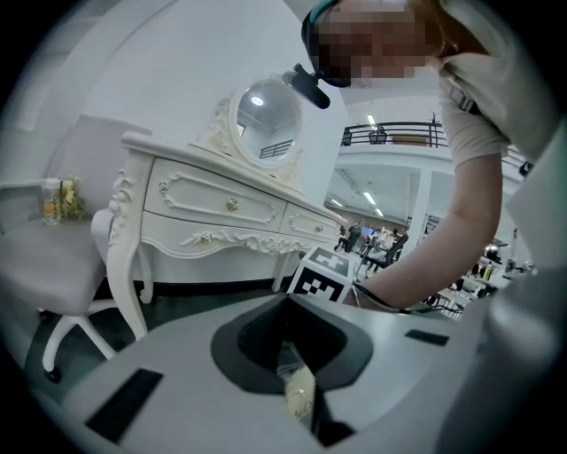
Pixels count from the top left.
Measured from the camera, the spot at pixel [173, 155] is 8.3 in away.
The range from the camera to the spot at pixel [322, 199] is 47.8 in.
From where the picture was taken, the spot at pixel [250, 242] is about 16.2 in away.
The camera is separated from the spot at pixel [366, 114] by 127.3 in.
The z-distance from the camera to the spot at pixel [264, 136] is 29.5 in.
